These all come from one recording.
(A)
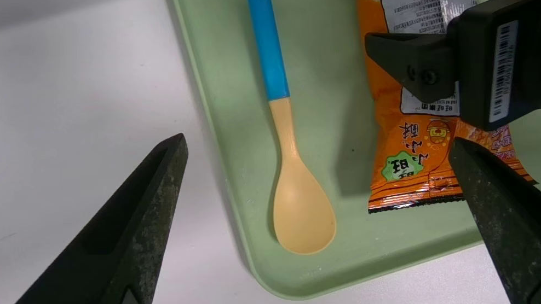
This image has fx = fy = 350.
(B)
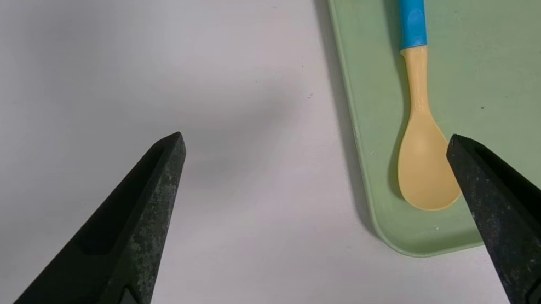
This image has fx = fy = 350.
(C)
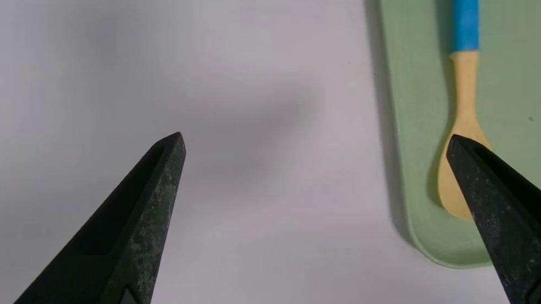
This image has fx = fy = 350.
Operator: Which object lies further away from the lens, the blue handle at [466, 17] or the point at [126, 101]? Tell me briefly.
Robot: The point at [126, 101] is further away.
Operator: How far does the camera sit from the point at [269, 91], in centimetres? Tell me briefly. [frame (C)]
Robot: Roughly 23 centimeters from the viewpoint.
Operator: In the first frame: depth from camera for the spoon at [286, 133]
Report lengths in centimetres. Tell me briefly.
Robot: The spoon at [286, 133] sits about 23 centimeters away.
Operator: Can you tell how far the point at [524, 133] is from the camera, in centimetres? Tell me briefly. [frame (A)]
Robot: It's roughly 25 centimeters from the lens.
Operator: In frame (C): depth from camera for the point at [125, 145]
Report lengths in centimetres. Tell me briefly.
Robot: It's roughly 25 centimeters from the lens.
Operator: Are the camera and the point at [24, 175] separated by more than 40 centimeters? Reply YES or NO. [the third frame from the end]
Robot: NO.
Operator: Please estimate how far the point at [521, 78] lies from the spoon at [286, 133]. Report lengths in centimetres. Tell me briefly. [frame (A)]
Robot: Looks like 13 centimeters.
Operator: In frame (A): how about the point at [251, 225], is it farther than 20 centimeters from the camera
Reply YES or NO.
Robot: YES.
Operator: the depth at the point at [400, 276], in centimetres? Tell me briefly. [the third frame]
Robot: Looks like 23 centimeters.
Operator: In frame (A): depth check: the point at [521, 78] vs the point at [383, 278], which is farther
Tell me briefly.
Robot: That would be the point at [383, 278].
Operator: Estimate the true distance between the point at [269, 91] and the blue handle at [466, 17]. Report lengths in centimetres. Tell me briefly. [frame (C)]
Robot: Just about 13 centimeters.
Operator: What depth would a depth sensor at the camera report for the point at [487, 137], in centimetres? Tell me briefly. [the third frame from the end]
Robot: 20 centimeters from the camera.
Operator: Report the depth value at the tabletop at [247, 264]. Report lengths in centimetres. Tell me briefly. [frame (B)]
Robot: 24 centimeters.
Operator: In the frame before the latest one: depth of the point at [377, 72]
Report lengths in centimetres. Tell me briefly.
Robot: It's about 23 centimeters away.
